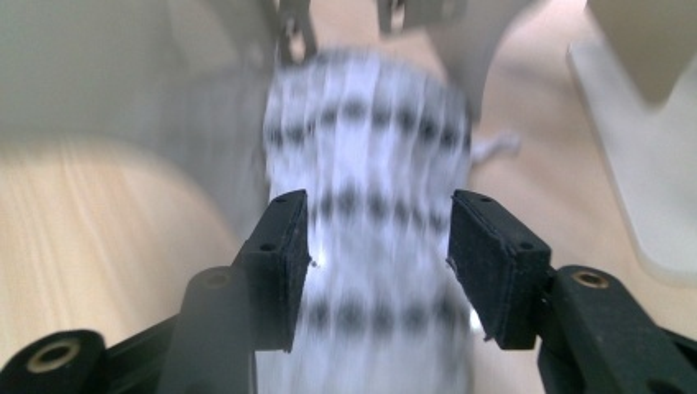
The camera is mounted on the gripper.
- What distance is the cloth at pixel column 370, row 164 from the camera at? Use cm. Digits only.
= 16.2
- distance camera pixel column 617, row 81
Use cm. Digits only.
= 18.1
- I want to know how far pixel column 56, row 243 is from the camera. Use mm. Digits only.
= 181
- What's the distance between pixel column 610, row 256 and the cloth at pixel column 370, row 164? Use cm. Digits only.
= 10.2
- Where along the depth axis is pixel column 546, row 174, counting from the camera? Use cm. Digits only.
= 16.0
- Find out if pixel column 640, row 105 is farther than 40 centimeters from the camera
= no
